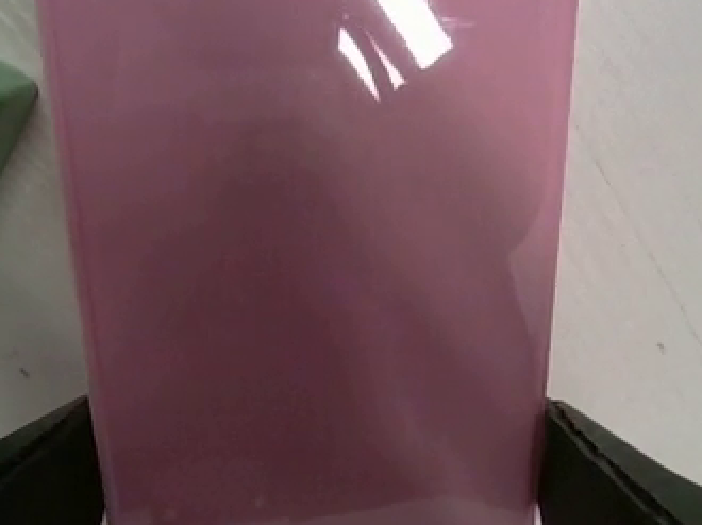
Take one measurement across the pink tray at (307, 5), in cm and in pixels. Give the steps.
Physical size ≈ 6.8 cm
Edges: (79, 281), (552, 281)
Size in pixels = 552 - 79 = 473 px
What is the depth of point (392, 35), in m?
0.108
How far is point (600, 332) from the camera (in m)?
0.212
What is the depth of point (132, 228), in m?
0.113
